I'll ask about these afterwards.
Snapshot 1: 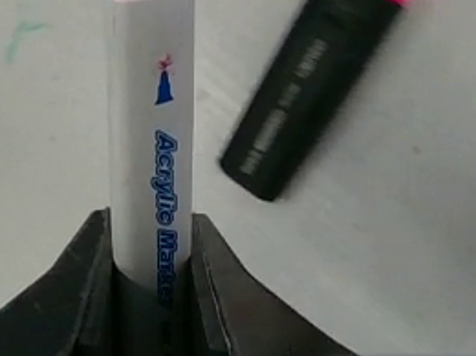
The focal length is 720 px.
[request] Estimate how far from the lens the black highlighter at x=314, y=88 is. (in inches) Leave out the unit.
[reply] 8.6
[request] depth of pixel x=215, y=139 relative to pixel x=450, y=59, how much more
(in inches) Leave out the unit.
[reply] 1.3
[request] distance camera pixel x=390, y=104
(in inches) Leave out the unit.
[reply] 8.8
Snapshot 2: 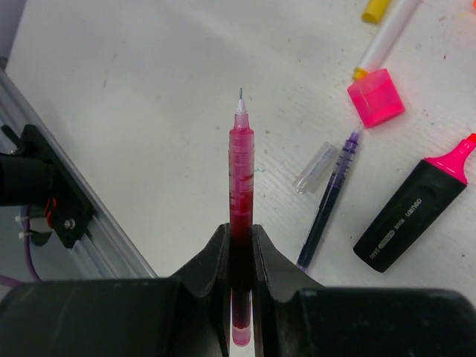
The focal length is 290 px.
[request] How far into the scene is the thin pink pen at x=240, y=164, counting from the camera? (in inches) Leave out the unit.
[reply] 4.3
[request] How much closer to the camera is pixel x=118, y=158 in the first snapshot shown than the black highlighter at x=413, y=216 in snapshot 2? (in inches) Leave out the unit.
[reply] 2.8
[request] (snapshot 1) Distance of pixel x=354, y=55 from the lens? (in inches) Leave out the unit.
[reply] 8.4
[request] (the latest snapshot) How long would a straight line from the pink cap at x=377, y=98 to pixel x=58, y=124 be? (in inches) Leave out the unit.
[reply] 16.2
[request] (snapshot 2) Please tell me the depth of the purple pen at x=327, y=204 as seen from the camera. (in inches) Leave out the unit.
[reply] 8.2
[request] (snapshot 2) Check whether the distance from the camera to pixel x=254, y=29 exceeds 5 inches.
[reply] Yes.
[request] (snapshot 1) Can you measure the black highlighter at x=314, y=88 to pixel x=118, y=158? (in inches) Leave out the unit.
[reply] 4.9
